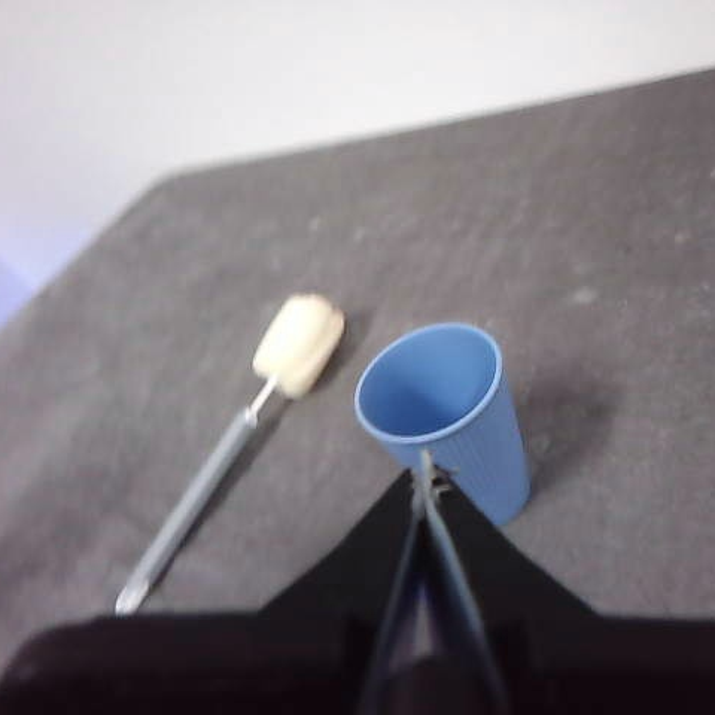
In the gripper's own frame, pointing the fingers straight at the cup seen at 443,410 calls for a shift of 1.2 centimeters right and 10.9 centimeters down.
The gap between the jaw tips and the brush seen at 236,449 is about 41.0 centimeters.
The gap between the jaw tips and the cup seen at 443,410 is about 28.1 centimeters.
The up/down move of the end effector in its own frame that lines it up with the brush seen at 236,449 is 18.1 centimeters down.
